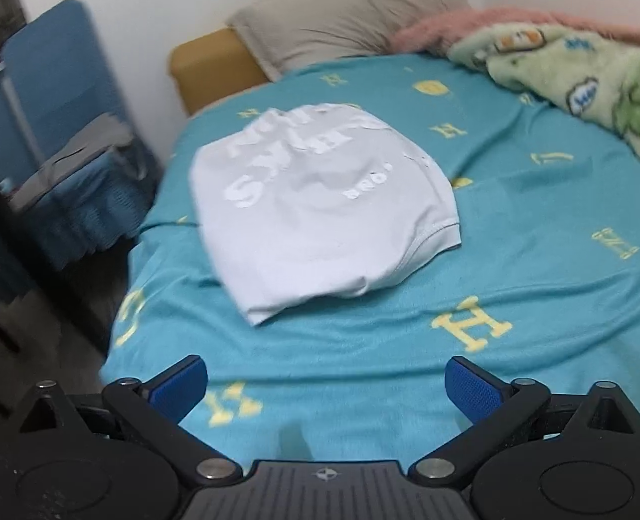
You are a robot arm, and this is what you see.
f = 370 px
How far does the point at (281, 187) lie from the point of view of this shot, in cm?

38 cm

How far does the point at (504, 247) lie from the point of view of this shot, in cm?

30 cm

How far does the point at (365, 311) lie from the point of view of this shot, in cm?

29 cm

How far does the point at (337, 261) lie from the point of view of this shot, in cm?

30 cm

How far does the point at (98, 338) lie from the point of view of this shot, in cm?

76 cm

